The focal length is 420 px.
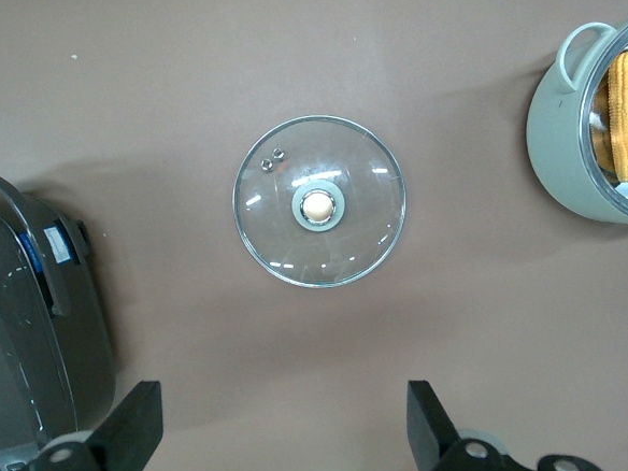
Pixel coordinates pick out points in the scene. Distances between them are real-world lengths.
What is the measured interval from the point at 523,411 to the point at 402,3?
609 millimetres

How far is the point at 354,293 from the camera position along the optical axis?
0.601m

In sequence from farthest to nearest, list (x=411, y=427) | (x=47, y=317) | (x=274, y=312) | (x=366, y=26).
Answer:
(x=274, y=312) → (x=366, y=26) → (x=47, y=317) → (x=411, y=427)

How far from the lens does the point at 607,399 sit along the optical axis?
62.1 cm

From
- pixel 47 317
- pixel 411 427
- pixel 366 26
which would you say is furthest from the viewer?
pixel 366 26

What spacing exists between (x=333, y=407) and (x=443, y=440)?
55.1 centimetres

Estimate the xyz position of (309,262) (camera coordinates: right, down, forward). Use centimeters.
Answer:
(-0.7, 3.9, 59.5)

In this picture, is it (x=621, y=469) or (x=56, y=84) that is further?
(x=621, y=469)

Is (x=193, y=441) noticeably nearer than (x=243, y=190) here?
No

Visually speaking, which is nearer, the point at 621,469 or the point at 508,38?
the point at 508,38

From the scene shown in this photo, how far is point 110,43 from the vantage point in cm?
55.2

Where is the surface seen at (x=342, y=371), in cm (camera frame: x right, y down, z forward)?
(4.2, 20.2, 61.8)

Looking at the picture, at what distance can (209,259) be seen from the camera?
59.5 centimetres

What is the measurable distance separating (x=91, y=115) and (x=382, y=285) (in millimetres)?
468

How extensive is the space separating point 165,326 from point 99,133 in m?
0.287

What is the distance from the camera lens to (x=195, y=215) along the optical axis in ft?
1.922

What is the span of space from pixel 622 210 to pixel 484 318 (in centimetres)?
22.7

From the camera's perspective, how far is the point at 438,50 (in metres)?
0.553

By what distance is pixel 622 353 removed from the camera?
611mm

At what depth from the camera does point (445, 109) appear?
0.564 meters

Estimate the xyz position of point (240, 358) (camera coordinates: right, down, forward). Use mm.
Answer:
(-109, 182, 616)

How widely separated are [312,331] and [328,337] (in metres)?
0.025

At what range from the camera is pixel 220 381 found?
2.039 feet
